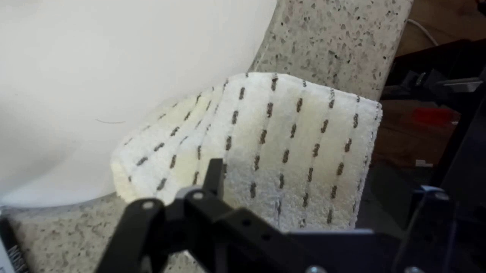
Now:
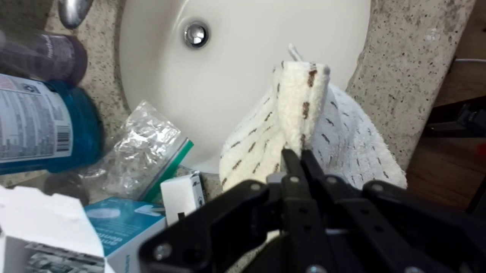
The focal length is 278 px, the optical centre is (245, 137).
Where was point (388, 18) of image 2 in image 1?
out of view
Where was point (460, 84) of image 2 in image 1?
hidden
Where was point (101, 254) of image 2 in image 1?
out of view
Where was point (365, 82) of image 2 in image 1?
[291, 29]
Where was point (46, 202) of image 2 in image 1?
out of view
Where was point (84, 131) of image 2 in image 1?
out of view
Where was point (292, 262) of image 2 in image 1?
on the gripper
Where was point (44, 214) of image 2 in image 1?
out of view
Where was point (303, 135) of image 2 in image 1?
moved
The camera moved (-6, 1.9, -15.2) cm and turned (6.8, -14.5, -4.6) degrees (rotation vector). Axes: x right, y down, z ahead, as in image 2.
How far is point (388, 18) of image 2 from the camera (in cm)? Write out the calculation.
In image 1: out of view, so can't triangulate
Depth ~ 34.0 cm
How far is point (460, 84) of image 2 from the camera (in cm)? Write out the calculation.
In image 1: hidden, so can't triangulate
Depth ~ 111.3 cm
